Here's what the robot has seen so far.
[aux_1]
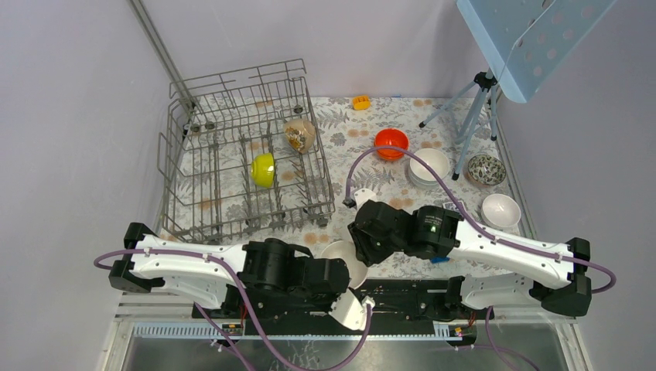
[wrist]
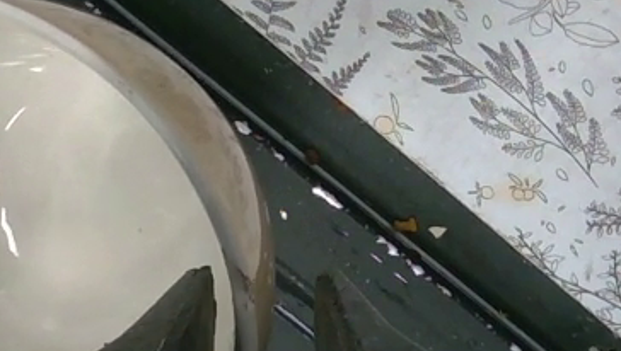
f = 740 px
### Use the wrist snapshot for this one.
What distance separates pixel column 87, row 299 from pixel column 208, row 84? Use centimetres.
approx. 15.8 cm

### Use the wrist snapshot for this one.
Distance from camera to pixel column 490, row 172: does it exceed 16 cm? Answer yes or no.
yes

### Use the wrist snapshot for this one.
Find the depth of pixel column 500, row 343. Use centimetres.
approx. 33.5 cm

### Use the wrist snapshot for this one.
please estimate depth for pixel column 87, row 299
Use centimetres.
approx. 18.7 cm

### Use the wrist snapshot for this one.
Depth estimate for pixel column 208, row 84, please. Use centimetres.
approx. 32.7 cm

